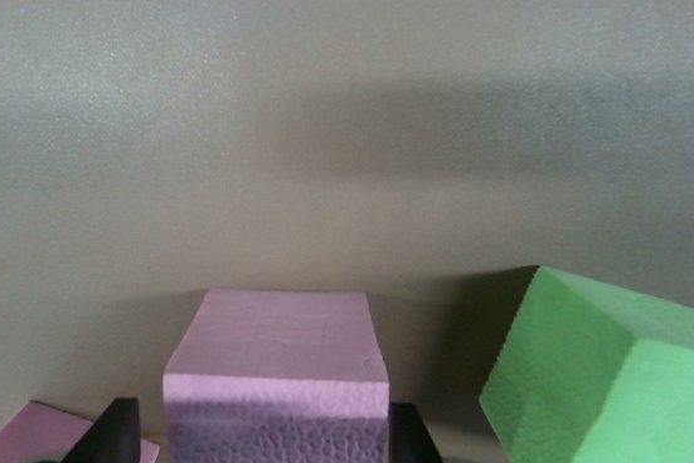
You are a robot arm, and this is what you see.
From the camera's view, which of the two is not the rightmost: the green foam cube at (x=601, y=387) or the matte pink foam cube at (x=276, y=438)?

the matte pink foam cube

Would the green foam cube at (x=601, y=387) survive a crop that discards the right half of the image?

no

